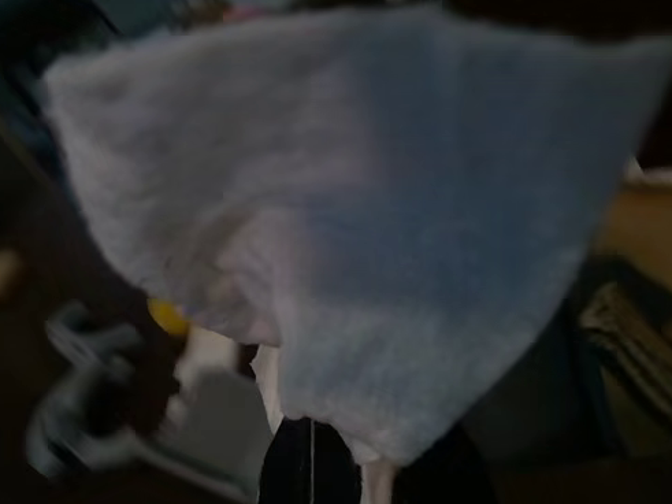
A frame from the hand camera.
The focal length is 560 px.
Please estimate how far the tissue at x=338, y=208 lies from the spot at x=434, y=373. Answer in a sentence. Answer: The distance of the tissue at x=338, y=208 from the spot at x=434, y=373 is about 0.9in.
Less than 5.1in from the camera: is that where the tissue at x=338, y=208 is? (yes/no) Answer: yes
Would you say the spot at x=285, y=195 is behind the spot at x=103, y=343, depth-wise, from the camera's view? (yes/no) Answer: no
